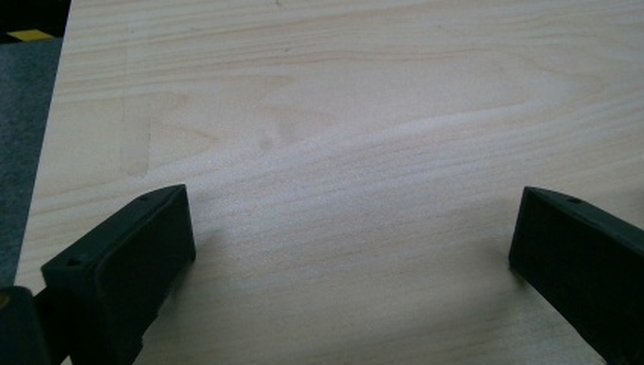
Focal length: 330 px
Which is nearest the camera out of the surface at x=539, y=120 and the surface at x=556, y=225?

the surface at x=556, y=225

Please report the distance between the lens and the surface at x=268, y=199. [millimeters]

105 millimetres

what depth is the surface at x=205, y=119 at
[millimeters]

119 millimetres

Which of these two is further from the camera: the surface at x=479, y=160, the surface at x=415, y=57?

the surface at x=415, y=57

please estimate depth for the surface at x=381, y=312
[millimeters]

90 millimetres

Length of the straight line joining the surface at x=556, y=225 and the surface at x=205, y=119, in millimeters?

109 millimetres

